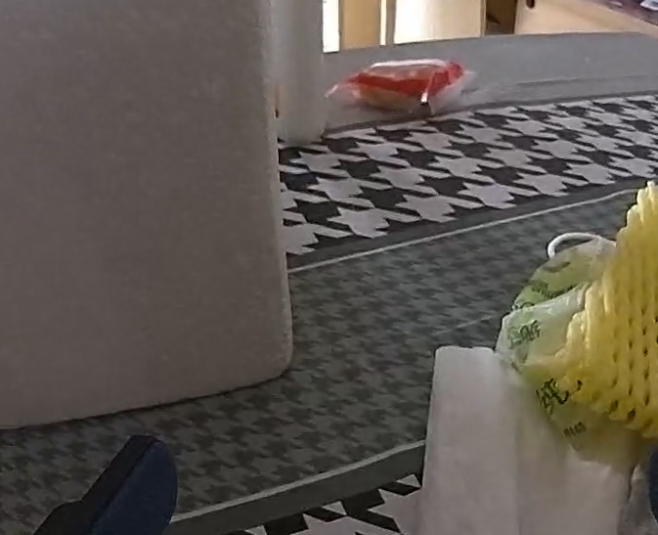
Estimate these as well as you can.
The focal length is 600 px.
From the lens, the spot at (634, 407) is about 14.7 cm away.
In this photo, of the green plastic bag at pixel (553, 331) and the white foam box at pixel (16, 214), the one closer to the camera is the white foam box.
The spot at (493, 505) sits 14.4 cm from the camera.
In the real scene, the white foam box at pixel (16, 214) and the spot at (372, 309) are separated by 14.2 cm, point to point.
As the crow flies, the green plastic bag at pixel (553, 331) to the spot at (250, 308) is 9.6 cm.
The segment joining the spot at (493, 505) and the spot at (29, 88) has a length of 15.6 cm.
